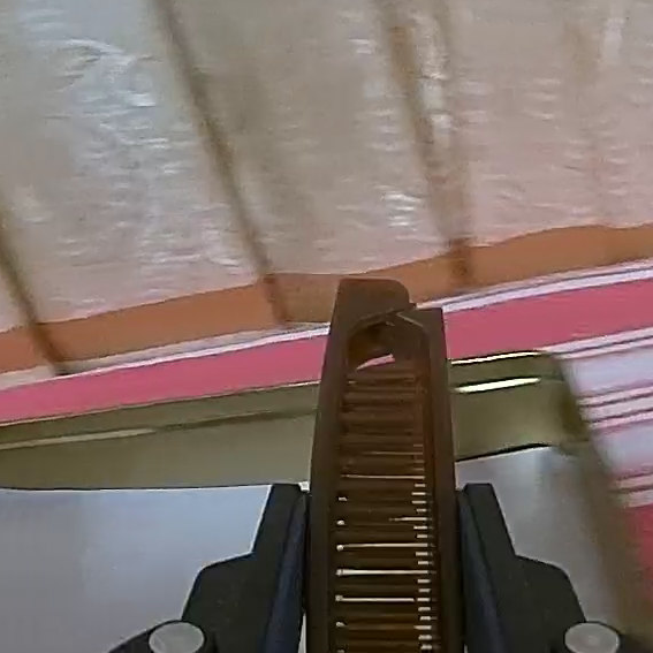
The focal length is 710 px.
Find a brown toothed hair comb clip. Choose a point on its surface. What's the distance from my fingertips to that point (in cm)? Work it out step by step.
Where the fingertips would meet: at (381, 516), depth ≈ 12.9 cm
Brown toothed hair comb clip: at (386, 544), depth ≈ 10.7 cm
Ahead = object depth - fingertip depth = 10.7 - 12.9 = -2.2 cm
Right of the fingertips ≈ 0.1 cm
Down from the fingertips ≈ -0.2 cm
Distance = sqrt(ahead^2 + right^2 + down^2) = sqrt((-2.2)^2 + 0.1^2 + (-0.2)^2) = 2.2 cm
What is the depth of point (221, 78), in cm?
35.9
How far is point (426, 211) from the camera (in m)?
0.39
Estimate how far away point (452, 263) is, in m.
0.40
